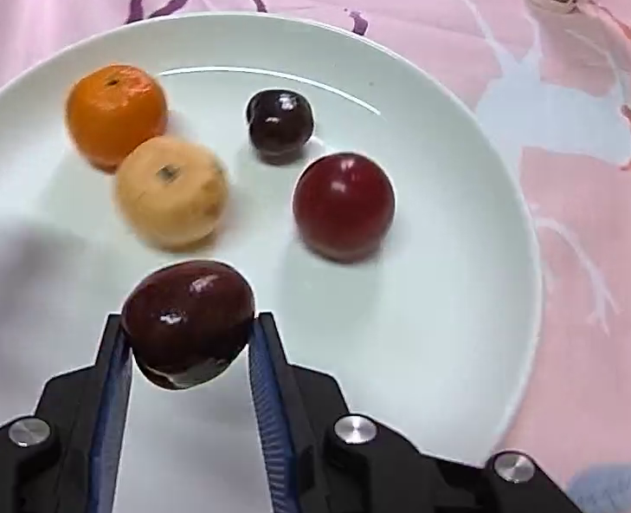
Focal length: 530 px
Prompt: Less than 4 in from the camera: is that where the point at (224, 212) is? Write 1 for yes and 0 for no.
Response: 0

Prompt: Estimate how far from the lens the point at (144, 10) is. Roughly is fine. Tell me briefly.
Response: The point at (144, 10) is at a depth of 12 in.

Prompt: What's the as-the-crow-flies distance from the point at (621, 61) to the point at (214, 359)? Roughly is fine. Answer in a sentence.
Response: Taking depth into account, the point at (621, 61) and the point at (214, 359) are 13 in apart.

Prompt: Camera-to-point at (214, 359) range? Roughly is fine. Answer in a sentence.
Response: Seen from the camera, the point at (214, 359) lies at a depth of 4 in.

